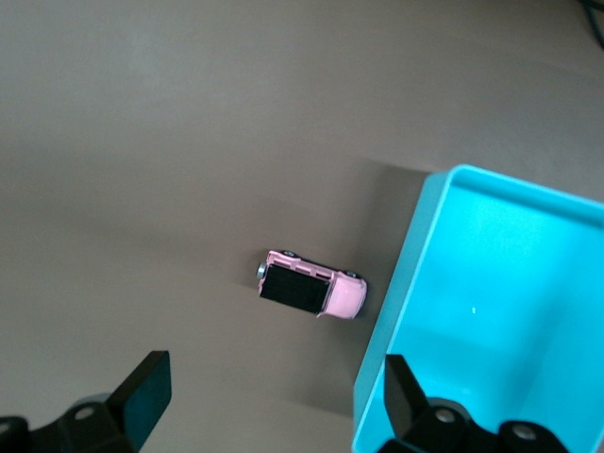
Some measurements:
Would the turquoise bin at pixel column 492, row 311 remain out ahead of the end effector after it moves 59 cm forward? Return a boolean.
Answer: False
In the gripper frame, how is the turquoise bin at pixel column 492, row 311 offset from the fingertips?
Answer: Right 25 cm, down 8 cm, forward 28 cm.
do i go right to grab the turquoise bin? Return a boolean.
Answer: True
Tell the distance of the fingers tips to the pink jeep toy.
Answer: 25 cm.
